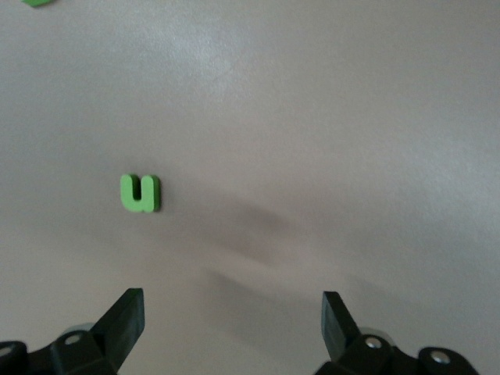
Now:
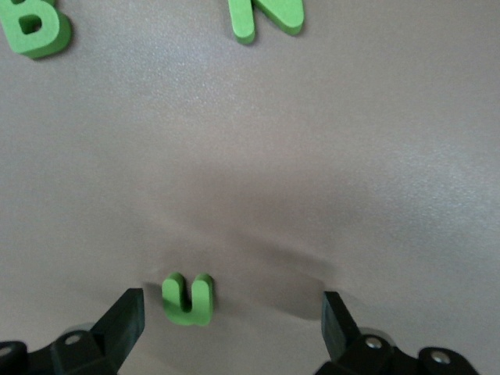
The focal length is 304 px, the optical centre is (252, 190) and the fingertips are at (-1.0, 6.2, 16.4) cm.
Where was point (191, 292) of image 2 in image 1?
[141, 185]
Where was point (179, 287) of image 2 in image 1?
[132, 181]
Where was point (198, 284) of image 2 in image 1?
[145, 178]
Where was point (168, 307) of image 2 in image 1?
[124, 196]
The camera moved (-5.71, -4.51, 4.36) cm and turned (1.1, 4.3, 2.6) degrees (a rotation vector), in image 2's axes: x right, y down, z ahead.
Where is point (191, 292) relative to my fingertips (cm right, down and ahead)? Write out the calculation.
Same point in image 1: (141, 185)
Lens distortion: small
Without the rotation = (141, 185) rotated by (-1.1, -4.3, -2.6) degrees = (114, 196)
Parallax in y = 196 − 292 = -96 px
Pixels from centre = 196 − 190 = 6 px
Depth = (focal length × move down − pixels from centre × move ahead) / parallax = (304 × (-4.51) − 6 × 4.36) / (-96) = (-1371.04 − 26.16) / (-96) = -1397.2 / (-96) = 14.6 cm
Right of the camera = (x − centre x) × depth / focal length = (191 − 252) × 14.6 / 304 = -2.9 cm
Down from the camera = (y − centre y) × depth / focal length = (292 − 190) × 14.6 / 304 = 4.9 cm
From the fingertips = (right, down, depth) − fingertips = (-2.9, 4.9, 14.6) − (-1.0, 6.2, 16.4) = (-1.9, -1.3, -1.8) cm
If I closed now, would that point be between the fingertips? maybe
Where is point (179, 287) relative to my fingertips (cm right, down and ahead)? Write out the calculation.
Same point in image 1: (132, 181)
Lens distortion: small
Without the rotation = (132, 181) rotated by (-1.1, -4.3, -2.6) degrees = (105, 193)
Parallax in y = 193 − 287 = -94 px
Pixels from centre = 193 − 190 = 3 px
Depth = (focal length × move down − pixels from centre × move ahead) / parallax = (304 × (-4.51) − 3 × 4.36) / (-94) = (-1371.04 − 13.08) / (-94) = -1384.12 / (-94) = 14.7 cm
Right of the camera = (x − centre x) × depth / focal length = (179 − 252) × 14.7 / 304 = -3.5 cm
Down from the camera = (y − centre y) × depth / focal length = (287 − 190) × 14.7 / 304 = 4.7 cm
From the fingertips = (right, down, depth) − fingertips = (-3.5, 4.7, 14.7) − (-1.0, 6.2, 16.4) = (-2.5, -1.5, -1.7) cm
If I closed now, would that point be between the fingertips? maybe
